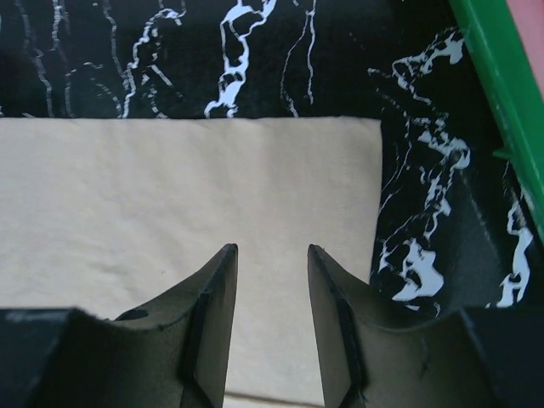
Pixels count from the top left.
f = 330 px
Is the separation between the tan cloth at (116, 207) and the tool tip below 7 cm? Reply YES or NO.
Answer: NO
Which way should I jog the tool to line it up with the green tray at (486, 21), left or right?
Answer: right
For this image, determine the depth of the green tray.
Answer: ~11.7 cm
